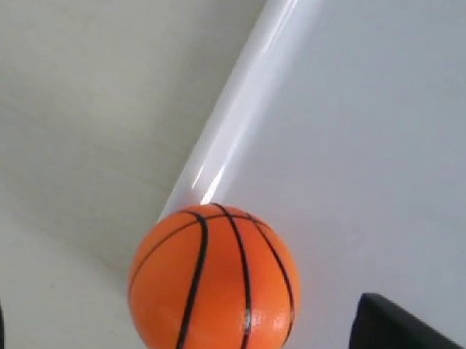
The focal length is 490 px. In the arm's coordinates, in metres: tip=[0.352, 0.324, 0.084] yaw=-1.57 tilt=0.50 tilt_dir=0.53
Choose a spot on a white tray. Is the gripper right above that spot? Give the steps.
White tray: at (355, 131)
Where the gripper would land: (202, 311)
Gap right in the image ≈ 0.048 m
Gap up in the image ≈ 0.065 m
Image right, in the arm's axes = (cos(yaw), sin(yaw)) = (cos(-1.57), sin(-1.57)) = (0.001, -1.000)
Image up, in the arm's axes = (-sin(yaw), cos(yaw)) = (1.000, 0.001)
Move = gap right · image right + gap up · image up = 0.048 · (0.001, -1.000) + 0.065 · (1.000, 0.001) = (0.065, -0.048) m
Target = tip + move = (0.352, 0.324) + (0.065, -0.048) = (0.417, 0.276) m
Length of the move = √(0.065² + (-0.048)²) = 0.081 m
Lined up (within 0.02 m)? 0.081 ≥ 0.02, so no
